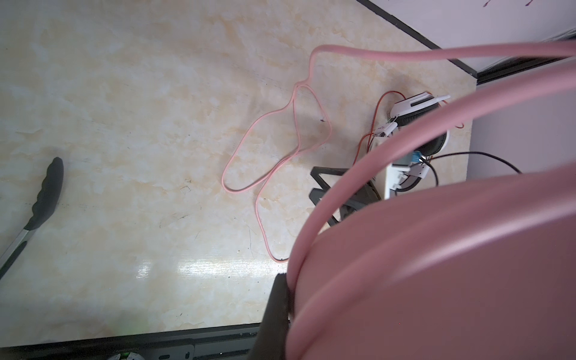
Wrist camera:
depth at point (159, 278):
0.338 m.
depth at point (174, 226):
0.345 m.
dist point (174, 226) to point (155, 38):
0.293 m.
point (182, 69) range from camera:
0.347 m.
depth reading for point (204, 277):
0.365 m.
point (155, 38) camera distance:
0.331 m.
